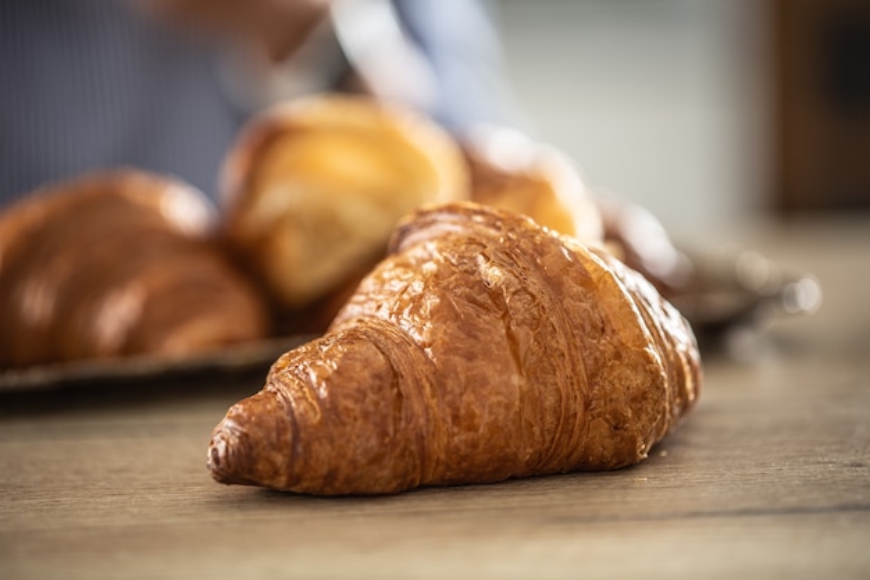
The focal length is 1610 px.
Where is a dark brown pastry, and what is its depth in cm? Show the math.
Position in the image: (467, 366)
Edge pixels: (217, 429), (684, 320)
Size in pixels = √((684 - 217)² + (429 - 320)²) = 480 px
Physical size ≈ 12.3 cm
Distance from the camera = focal length × physical size / size in pixels = 1610 × 12.3 / 480 = 41.3 cm
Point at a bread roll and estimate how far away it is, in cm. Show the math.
Position in the image: (330, 189)
Edge pixels: (235, 245), (438, 128)
Size in pixels = √((438 - 235)² + (245 - 128)²) = 234 px
Physical size ≈ 9.4 cm
Distance from the camera = focal length × physical size / size in pixels = 1610 × 9.4 / 234 = 64.7 cm
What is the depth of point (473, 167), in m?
0.725
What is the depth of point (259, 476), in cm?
39.4
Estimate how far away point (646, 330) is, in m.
0.426
